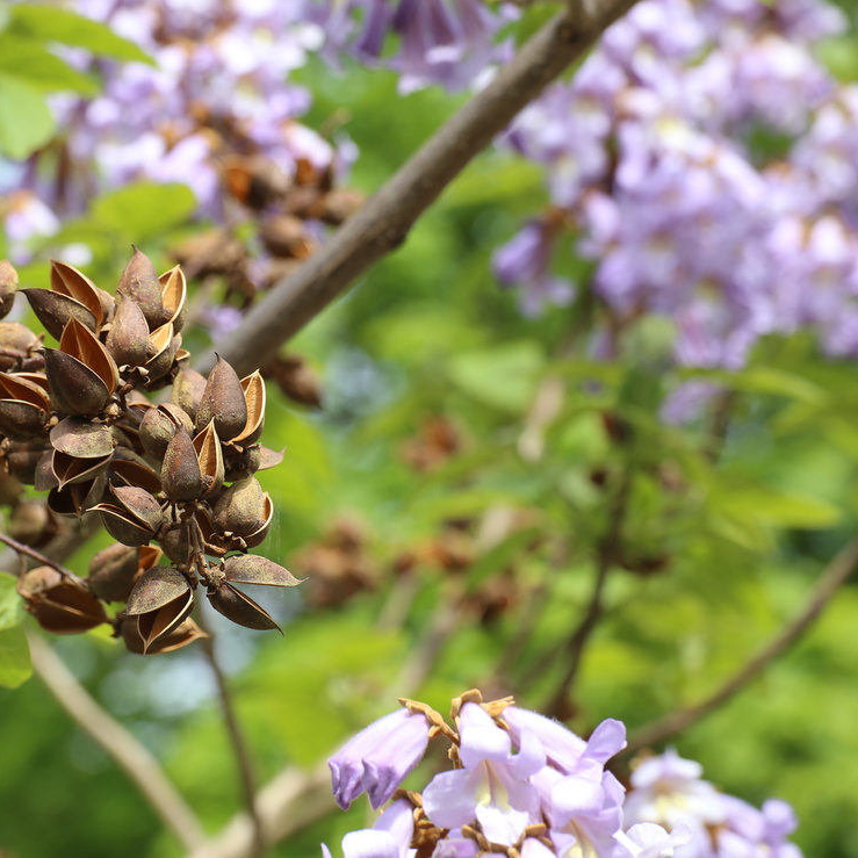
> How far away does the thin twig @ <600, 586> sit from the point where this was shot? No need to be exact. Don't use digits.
Forty-eight inches
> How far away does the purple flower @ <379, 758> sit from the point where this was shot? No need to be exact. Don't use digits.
Twenty-four inches
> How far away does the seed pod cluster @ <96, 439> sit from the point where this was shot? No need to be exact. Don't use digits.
Twenty-two inches
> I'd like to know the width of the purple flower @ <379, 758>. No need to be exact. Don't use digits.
One inch
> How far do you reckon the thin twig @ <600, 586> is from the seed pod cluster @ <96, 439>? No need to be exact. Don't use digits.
Twenty-eight inches
